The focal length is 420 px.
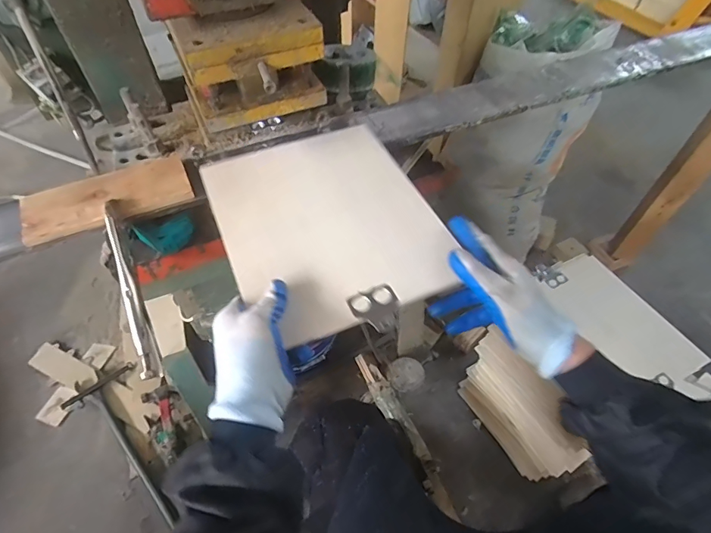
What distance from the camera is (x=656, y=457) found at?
1.137 ft

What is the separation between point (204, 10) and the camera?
0.469 m

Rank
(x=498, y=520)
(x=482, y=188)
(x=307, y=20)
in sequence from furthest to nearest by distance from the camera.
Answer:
(x=482, y=188)
(x=498, y=520)
(x=307, y=20)

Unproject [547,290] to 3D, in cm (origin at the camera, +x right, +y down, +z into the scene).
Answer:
(43.6, 5.4, 96.2)

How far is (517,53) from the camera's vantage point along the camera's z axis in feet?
4.018

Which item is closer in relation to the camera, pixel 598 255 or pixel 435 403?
pixel 435 403

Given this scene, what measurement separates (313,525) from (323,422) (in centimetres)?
12.6

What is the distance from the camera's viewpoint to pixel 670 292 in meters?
1.597

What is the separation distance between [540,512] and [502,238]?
858 millimetres

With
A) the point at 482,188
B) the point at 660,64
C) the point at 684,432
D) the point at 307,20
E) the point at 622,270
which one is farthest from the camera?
the point at 622,270

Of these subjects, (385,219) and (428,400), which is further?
(428,400)

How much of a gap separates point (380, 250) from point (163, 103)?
55.3cm

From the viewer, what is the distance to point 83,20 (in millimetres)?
653

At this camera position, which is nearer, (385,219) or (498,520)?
(385,219)

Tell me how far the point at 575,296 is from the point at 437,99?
0.551m

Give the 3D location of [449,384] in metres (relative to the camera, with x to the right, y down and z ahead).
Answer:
(0.300, 0.379, 1.358)

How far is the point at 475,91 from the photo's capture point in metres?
0.742

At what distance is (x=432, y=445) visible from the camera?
124.8 cm

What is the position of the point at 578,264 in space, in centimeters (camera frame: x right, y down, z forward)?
(52.0, -0.4, 99.2)

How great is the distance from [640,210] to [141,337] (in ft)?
5.203

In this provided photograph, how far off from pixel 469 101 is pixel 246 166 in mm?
397

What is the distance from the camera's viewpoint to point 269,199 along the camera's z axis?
0.556 metres

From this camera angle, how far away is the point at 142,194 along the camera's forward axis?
55.0 cm
